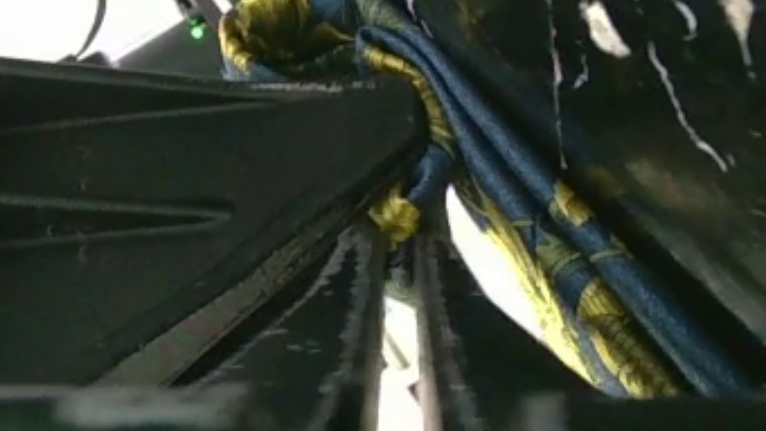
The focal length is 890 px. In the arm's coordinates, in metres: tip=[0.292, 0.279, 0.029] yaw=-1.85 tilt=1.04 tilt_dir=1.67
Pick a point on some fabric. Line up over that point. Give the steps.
Fabric: pixel (303, 30)
Going straight down, the gripper lands at: (406, 228)
Gap right in the picture ≈ -0.047 m
Gap up in the picture ≈ -0.009 m (measured in the arm's xy plane; from this camera angle, the point appears above the landing spot)
Picture right, in the arm's axes = (cos(yaw), sin(yaw)) = (cos(-1.85), sin(-1.85)) = (-0.276, -0.961)
Picture up, in the arm's axes = (-sin(yaw), cos(yaw)) = (0.961, -0.276)
Move = gap right * picture right + gap up * picture up = -0.047 * (-0.276, -0.961) + (-0.009) * (0.961, -0.276) = (0.004, 0.048) m
New position = tip + move = (0.292, 0.279) + (0.004, 0.048) = (0.296, 0.327) m
Distance to move = sqrt(0.004^2 + 0.048^2) = 0.048 m
Lined up already (within 0.02 m)? 0.048 >= 0.02, so no
